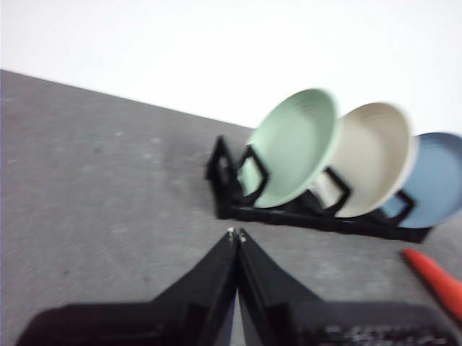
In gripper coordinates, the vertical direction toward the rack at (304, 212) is down.
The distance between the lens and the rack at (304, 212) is 535 mm.
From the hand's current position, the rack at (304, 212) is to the right.
